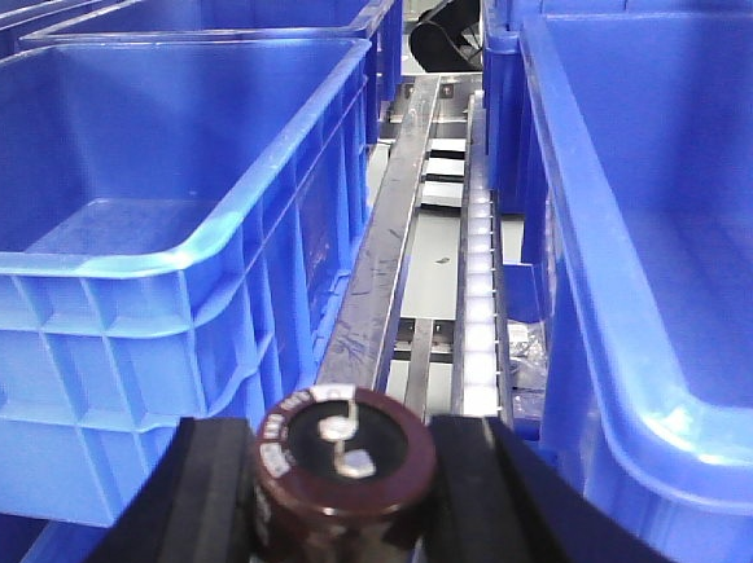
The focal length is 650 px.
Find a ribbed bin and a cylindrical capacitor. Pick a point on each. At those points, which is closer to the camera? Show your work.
Ribbed bin: at (147, 223), depth ≈ 62.3 cm
Cylindrical capacitor: at (345, 458), depth ≈ 9.4 cm
Comparison: 9.4 < 62.3
Closer to the camera: cylindrical capacitor
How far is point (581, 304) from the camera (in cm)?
19.3
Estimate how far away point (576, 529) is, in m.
0.078
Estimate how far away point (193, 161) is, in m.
0.634
